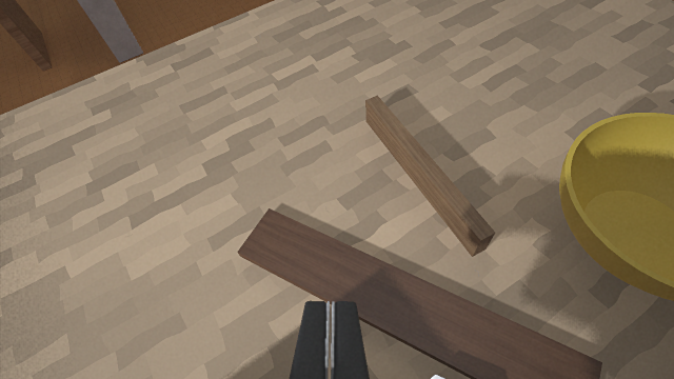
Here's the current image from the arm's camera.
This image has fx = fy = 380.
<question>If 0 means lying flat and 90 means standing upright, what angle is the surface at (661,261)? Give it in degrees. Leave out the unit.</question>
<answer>0</answer>
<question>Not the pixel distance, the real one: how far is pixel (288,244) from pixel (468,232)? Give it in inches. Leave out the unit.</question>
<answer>3.6</answer>
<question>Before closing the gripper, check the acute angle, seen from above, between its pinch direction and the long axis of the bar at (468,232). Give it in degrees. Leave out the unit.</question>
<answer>63</answer>
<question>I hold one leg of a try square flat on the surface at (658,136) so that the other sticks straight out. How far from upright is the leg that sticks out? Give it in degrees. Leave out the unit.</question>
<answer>72</answer>
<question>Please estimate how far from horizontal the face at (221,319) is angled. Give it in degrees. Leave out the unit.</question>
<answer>0</answer>
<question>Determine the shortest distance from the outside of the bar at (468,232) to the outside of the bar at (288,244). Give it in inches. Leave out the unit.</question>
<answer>1.0</answer>
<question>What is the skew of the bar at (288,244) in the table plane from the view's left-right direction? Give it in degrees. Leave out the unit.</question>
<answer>29</answer>
